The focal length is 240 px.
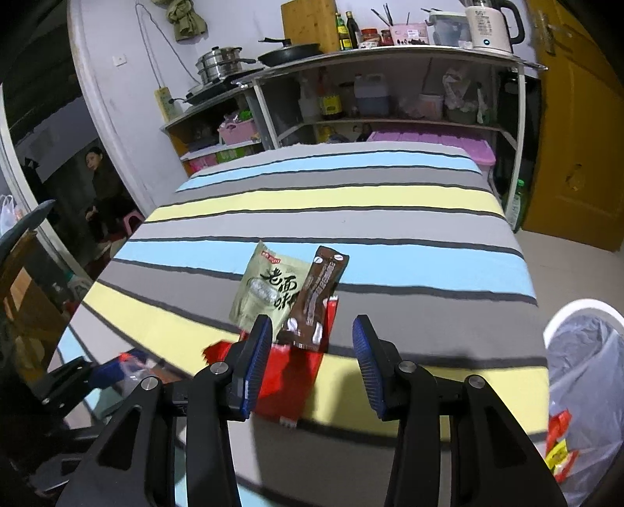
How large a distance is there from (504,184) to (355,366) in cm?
118.7

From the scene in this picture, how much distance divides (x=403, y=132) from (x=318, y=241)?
0.984 meters

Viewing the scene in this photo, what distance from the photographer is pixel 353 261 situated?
0.642 feet

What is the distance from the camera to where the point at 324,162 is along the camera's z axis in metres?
0.351

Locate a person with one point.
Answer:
[101, 183]

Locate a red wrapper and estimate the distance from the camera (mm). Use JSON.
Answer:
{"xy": [288, 385], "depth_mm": 132}

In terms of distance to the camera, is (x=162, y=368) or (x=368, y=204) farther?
(x=368, y=204)

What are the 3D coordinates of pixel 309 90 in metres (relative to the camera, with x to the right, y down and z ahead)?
(-0.006, -0.840, 0.959)

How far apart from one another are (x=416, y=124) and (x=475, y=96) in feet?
1.089

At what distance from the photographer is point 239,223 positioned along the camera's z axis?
28.4cm

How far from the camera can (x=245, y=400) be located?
0.219 ft

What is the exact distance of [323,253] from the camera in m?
0.191

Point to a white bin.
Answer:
(585, 390)

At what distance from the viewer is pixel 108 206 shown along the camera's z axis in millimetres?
1478

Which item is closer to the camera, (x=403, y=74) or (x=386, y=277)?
(x=386, y=277)

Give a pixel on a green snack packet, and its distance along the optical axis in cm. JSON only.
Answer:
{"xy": [265, 293], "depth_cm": 16.7}

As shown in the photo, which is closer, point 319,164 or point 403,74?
point 319,164

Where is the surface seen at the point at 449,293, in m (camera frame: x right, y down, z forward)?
(0.100, 0.023, 0.150)

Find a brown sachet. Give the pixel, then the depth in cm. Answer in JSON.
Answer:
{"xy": [318, 300], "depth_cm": 16.3}

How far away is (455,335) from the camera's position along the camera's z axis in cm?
12.8

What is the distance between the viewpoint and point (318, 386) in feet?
0.431

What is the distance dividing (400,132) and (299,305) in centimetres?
106.4
